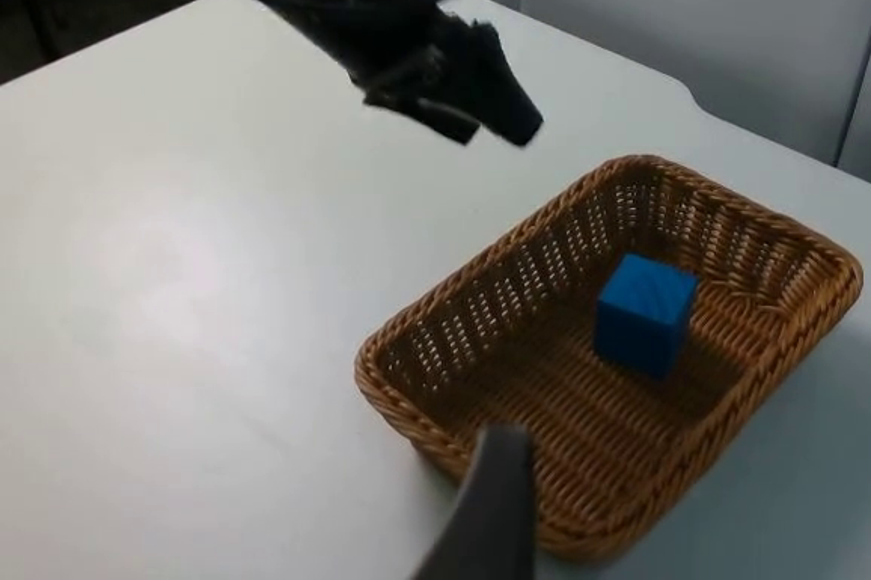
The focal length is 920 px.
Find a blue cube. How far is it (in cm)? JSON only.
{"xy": [644, 311], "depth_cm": 57.0}
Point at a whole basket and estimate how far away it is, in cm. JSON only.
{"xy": [528, 399], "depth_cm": 58.8}
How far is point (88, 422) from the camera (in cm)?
59.1
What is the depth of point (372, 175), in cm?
77.6
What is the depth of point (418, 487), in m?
0.550
